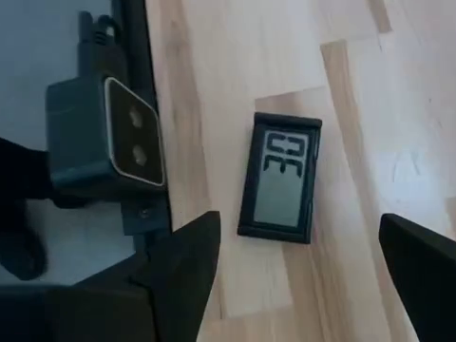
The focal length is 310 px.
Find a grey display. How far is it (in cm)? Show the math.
Pixel: (281, 178)
Edges: (273, 238), (287, 114)
Apparent span = √((287 − 273)² + (238 − 114)²) = 125 px
Real span ≈ 6.5 cm
Depth = focal length × real span / apparent span = 310 × 6.5 / 125 = 16.1 cm
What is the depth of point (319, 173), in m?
0.168
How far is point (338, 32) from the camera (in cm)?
18.6
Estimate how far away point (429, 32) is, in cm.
18.4
